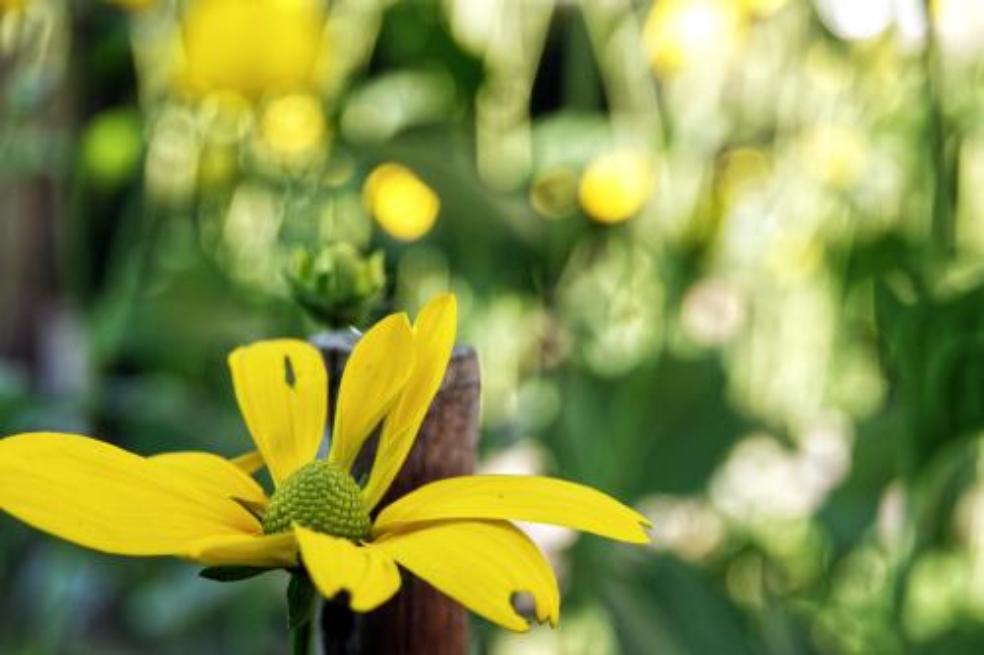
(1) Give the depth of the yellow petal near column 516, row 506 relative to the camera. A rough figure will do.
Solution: Around 32 cm
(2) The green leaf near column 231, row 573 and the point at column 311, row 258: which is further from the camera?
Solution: The point at column 311, row 258
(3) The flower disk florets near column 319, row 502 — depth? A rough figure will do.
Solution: Around 34 cm
